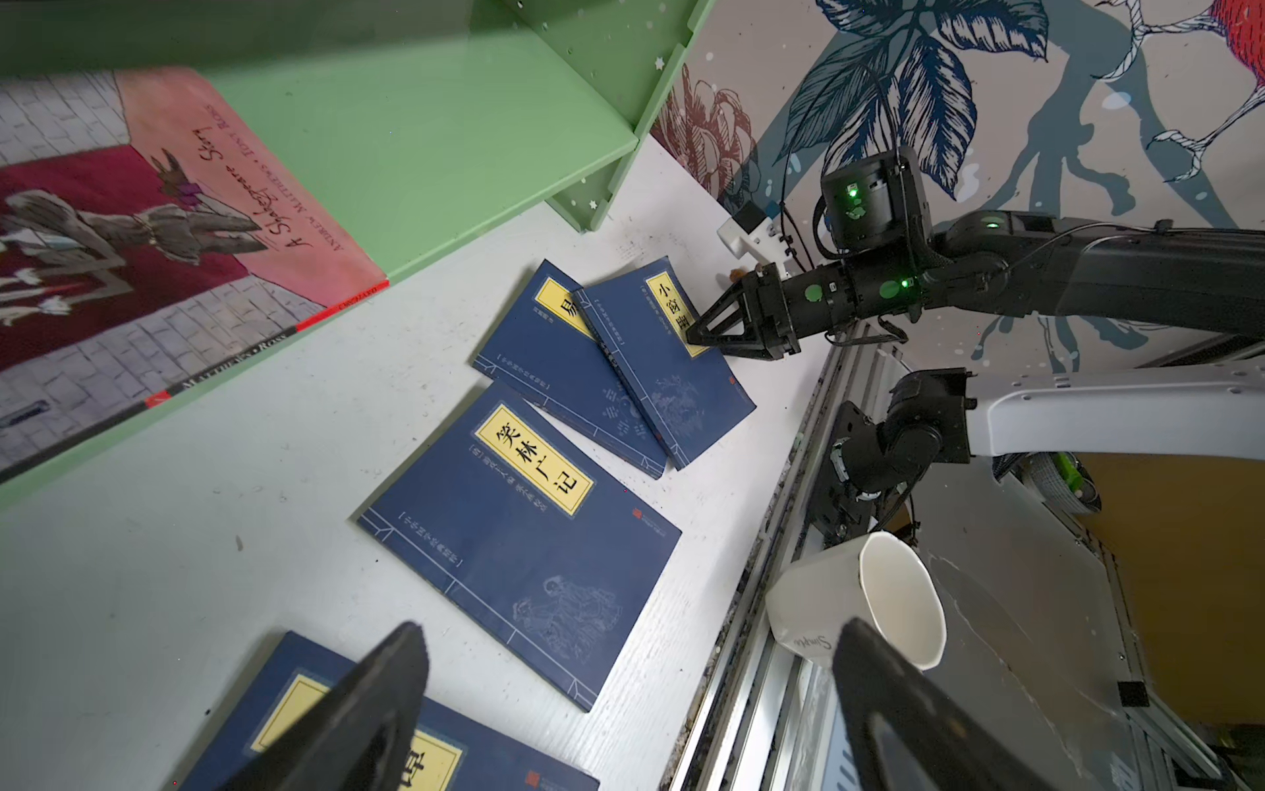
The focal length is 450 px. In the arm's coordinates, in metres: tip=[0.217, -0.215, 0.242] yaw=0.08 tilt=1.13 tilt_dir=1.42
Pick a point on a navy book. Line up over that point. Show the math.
Navy book: at (507, 517)
Where the gripper would land: (456, 694)
Offset right in the image ≈ 0.012 m
Offset up in the image ≈ 0.096 m
Image right, in the arm's axes = (cos(yaw), sin(yaw)) = (cos(0.08), sin(0.08)) = (0.997, 0.080)
Image up, in the arm's axes = (-sin(yaw), cos(yaw)) = (-0.080, 0.997)
Move = offset right × image right + offset up × image up = 0.012 × (0.997, 0.080) + 0.096 × (-0.080, 0.997) = (0.004, 0.097) m
New position = tip + move = (0.217, -0.215) + (0.004, 0.097) = (0.221, -0.118) m
Distance to move = √(0.004² + 0.097²) = 0.097 m
Lined up before the move (within 0.02 m)? 0.097 ≥ 0.02, so no
